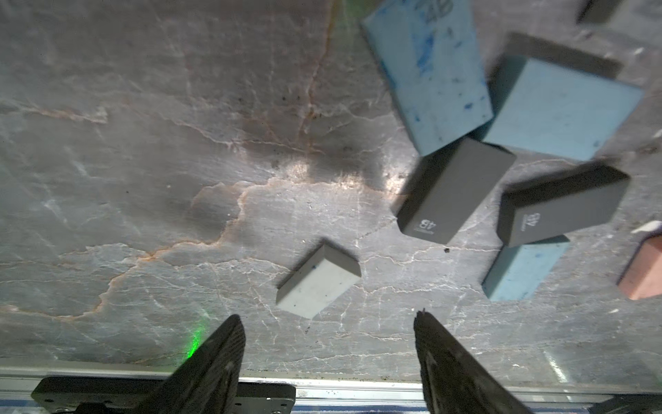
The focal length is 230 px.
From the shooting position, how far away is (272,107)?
0.078 metres

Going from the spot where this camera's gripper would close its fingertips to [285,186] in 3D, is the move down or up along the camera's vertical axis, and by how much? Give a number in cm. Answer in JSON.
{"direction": "up", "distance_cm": 5.5}

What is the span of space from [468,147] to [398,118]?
0.025m

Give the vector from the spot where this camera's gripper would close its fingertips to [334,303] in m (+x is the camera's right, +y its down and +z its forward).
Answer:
(0.003, 0.012, 0.050)

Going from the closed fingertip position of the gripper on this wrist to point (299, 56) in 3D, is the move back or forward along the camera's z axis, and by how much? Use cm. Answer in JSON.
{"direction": "back", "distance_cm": 2.5}

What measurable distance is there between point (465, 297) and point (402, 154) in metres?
0.112

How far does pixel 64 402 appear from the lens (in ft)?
0.598

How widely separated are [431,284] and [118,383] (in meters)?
0.250

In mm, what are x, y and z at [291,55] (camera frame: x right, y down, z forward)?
(-12, -40, 70)

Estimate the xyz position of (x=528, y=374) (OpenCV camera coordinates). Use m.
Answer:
(0.199, 0.165, 0.231)

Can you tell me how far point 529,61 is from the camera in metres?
0.066

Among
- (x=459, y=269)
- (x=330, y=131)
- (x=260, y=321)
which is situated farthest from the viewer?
(x=260, y=321)

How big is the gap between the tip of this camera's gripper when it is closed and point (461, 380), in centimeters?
4.8

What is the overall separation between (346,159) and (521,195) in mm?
78

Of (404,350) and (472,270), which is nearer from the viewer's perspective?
(472,270)

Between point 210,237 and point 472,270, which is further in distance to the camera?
point 472,270

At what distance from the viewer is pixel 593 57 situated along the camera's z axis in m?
0.074

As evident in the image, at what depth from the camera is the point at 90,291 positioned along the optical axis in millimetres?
127

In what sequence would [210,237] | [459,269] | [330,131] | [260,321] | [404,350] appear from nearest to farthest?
[330,131] < [210,237] < [459,269] < [260,321] < [404,350]

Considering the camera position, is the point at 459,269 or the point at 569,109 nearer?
the point at 569,109

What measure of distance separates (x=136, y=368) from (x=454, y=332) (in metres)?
0.247

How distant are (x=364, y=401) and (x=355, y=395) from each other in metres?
0.019

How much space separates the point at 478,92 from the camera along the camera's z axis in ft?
0.226

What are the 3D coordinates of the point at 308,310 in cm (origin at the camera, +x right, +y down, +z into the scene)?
(-1.2, 6.0, 13.3)

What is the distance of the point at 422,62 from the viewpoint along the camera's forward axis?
6.4cm

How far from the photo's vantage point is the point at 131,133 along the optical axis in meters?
0.081

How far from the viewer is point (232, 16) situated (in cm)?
6.4
